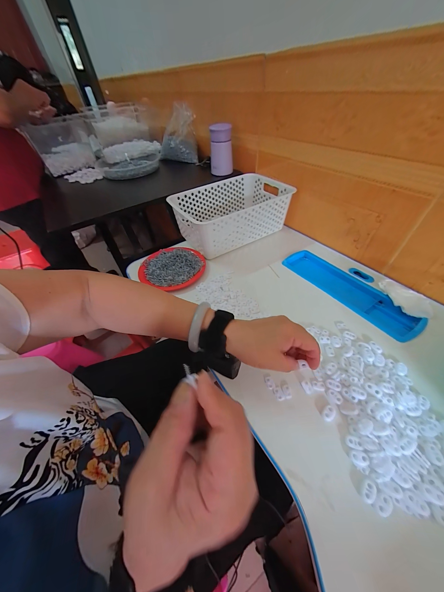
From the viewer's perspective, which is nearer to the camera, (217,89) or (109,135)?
(217,89)

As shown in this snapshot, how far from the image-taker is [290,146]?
1.736ft

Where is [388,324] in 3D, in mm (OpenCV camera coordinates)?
(312, 55, 387)

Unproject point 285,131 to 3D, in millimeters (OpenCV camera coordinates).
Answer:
(158, -410, 526)

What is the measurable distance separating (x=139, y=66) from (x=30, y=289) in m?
1.871

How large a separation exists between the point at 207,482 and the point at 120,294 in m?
0.237

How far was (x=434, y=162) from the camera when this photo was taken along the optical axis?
0.335 meters

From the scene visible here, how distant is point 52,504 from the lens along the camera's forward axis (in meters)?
0.164

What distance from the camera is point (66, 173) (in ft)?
2.532

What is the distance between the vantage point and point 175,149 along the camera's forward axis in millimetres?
786

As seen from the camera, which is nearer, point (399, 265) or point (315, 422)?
point (315, 422)

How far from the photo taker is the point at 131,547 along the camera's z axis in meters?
0.113

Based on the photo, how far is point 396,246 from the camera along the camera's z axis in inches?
16.70

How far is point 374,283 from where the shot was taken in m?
0.449

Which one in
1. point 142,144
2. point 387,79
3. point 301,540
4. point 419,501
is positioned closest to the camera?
point 419,501

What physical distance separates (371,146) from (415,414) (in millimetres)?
454

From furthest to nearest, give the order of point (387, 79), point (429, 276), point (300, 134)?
1. point (300, 134)
2. point (429, 276)
3. point (387, 79)

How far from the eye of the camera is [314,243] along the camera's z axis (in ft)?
1.860

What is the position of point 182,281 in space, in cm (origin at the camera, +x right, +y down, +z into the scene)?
(-9.8, -3.4, 48.8)

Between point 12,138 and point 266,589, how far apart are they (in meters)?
1.611

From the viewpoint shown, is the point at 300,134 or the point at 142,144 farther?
the point at 142,144

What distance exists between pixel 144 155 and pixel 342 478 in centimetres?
117.0

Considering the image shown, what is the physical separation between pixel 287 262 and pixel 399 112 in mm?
300
